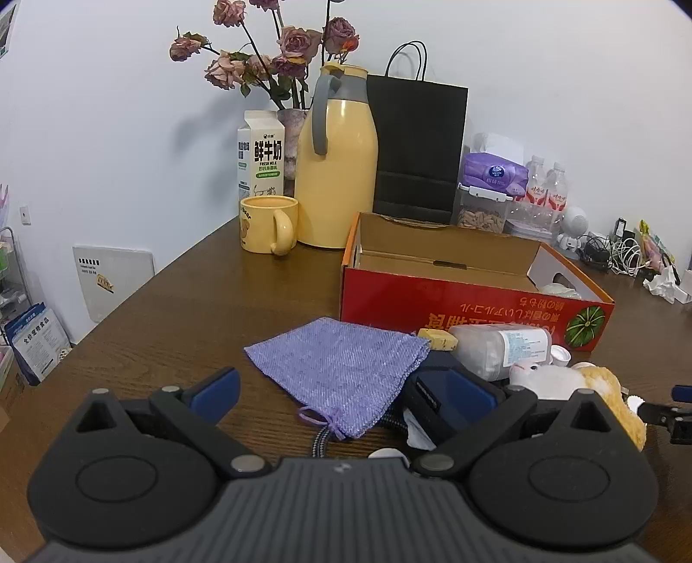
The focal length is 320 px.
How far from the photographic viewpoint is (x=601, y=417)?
66 millimetres

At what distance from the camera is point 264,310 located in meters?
0.356

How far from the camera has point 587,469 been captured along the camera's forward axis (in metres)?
0.046

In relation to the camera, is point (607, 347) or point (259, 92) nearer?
point (607, 347)

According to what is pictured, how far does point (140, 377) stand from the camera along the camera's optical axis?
0.236 meters

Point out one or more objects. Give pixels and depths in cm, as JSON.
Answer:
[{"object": "purple pouch", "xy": [341, 368], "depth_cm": 24.6}, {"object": "milk carton", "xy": [260, 155], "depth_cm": 55.4}]

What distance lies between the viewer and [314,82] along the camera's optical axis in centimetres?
61.0

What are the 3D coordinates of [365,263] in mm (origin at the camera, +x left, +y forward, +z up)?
(-33, 498, 41)

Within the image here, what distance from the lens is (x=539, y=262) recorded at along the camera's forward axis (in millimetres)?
478

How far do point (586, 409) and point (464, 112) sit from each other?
2.029ft

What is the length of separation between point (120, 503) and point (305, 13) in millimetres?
867

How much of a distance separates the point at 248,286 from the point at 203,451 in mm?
357

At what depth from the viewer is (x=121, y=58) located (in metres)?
0.602

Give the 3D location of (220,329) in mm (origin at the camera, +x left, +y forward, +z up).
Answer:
(128, 316, -41)

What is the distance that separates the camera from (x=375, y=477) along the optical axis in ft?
0.180

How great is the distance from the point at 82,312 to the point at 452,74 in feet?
5.014

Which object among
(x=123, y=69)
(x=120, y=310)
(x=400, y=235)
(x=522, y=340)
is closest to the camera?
(x=522, y=340)

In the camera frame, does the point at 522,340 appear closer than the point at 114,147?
Yes
